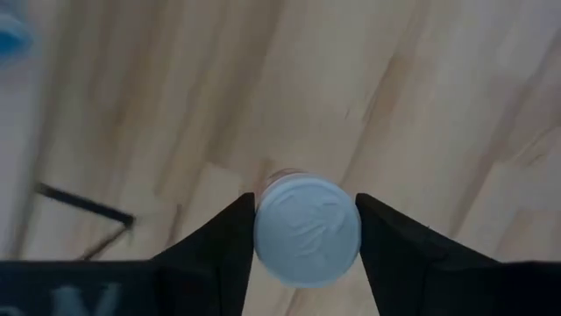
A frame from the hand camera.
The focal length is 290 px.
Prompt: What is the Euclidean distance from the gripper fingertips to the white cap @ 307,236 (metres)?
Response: 0.018

